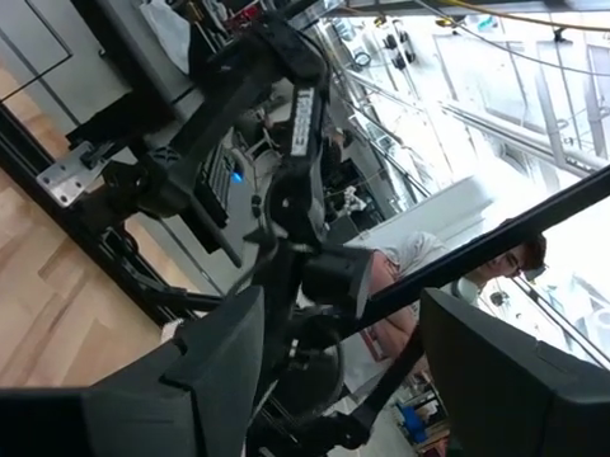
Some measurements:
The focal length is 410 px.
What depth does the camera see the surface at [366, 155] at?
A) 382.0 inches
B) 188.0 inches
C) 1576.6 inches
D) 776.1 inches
B)
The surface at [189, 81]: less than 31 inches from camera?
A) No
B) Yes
A)
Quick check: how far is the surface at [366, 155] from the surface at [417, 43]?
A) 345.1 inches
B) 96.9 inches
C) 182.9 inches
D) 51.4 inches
D)
